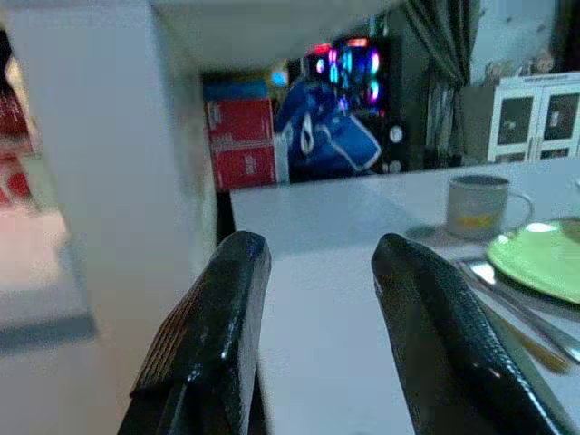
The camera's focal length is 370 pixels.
Point (534, 262) is at a depth of forty-two centimetres.
Point (285, 103) is at a depth of one hundred centimetres.
Point (333, 419) is at a depth of twenty-five centimetres.
